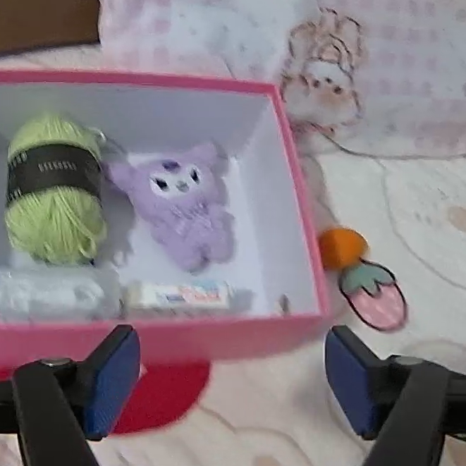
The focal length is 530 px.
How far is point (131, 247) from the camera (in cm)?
44.5
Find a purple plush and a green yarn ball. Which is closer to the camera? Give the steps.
Purple plush: at (175, 194), depth ≈ 43.8 cm
Green yarn ball: at (58, 225), depth ≈ 37.6 cm
Compare the depths: 37.6 < 43.8
Closer: green yarn ball
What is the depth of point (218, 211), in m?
0.45
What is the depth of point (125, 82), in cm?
40.8
